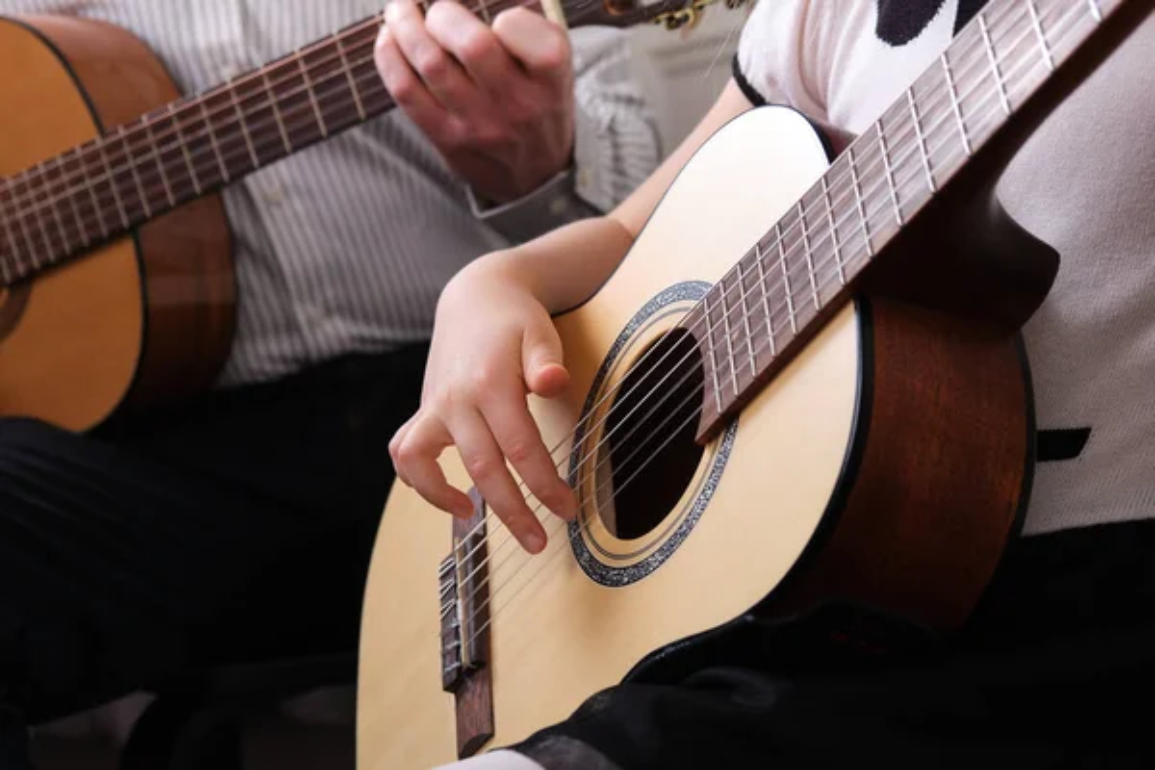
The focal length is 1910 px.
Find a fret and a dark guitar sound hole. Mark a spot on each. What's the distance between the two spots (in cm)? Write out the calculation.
Fret: at (745, 316), depth ≈ 79.2 cm
Dark guitar sound hole: at (651, 437), depth ≈ 86.3 cm
Offset in the image plane ≈ 6.4 cm
Depth offset = 86.3 - 79.2 = 7.1 cm
Total distance = √(offset in the image plane² + depth offset²) = √(6.4² + 7.1²) = 9.6 cm
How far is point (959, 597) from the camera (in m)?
0.742
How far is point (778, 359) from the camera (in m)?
0.767
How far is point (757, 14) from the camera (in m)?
0.945
